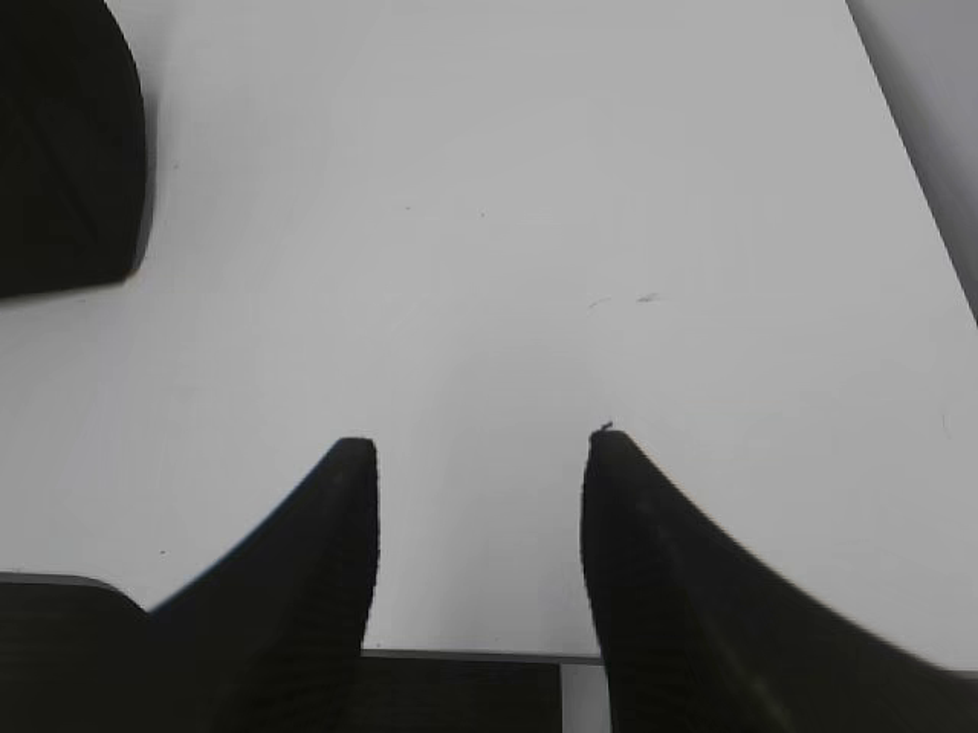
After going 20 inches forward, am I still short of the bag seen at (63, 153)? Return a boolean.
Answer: false
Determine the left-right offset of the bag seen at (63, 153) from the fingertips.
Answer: left by 7.5 inches
